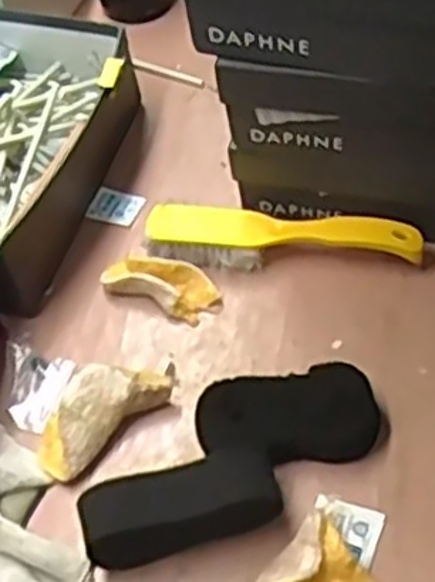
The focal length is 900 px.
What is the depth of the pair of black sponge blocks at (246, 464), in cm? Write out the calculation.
Endpoints: (91, 562), (364, 373)
Actual size ~ 22.5 cm
Size in pixels = sqrt((364 - 91)**2 + (562 - 373)**2) = 332 px
Distance = focal length * actual size / size in pixels = 900 * 22.5 / 332 = 61.0 cm
